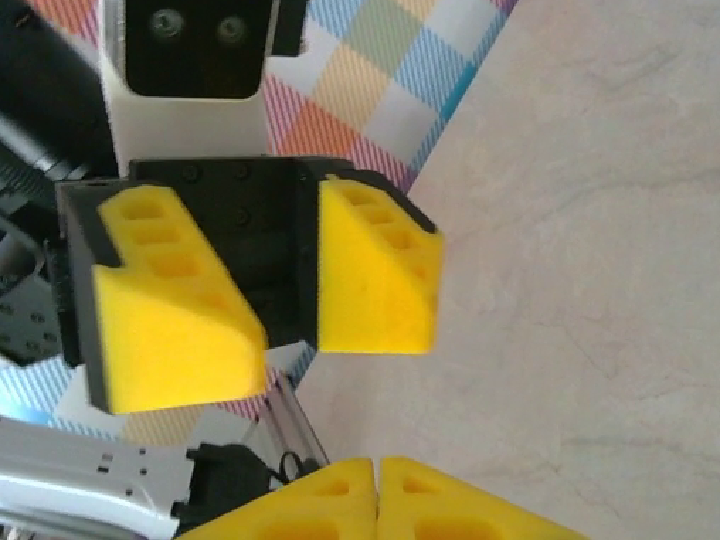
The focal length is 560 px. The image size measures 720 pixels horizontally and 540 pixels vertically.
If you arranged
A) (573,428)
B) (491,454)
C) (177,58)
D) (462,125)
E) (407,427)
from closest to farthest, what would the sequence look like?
(177,58), (573,428), (491,454), (407,427), (462,125)

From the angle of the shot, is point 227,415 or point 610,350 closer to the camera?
point 610,350

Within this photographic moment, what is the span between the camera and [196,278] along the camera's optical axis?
121 millimetres

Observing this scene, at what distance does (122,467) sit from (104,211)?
37.2cm

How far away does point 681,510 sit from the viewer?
27.4 cm

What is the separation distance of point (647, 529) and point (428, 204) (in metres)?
0.446

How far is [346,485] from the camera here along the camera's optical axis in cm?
8.1

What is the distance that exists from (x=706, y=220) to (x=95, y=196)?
345 mm

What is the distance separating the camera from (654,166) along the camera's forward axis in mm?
396

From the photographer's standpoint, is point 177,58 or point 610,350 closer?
point 177,58

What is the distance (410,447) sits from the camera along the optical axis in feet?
1.580

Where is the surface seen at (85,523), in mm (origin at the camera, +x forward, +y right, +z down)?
(647, -321, 297)

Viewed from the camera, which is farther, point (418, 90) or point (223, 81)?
point (418, 90)

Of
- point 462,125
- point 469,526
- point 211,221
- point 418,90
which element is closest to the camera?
point 469,526

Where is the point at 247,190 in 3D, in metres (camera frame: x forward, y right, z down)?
(0.181, -0.036, -0.026)

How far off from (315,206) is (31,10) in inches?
5.42

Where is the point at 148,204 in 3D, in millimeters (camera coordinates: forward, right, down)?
(142, -54, -17)

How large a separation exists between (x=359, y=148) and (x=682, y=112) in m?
0.449

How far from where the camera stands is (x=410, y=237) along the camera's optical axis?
158 mm

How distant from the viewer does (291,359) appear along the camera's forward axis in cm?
81.2

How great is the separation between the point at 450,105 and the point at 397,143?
0.098 meters

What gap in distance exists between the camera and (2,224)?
0.237m

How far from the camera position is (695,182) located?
14.19 inches
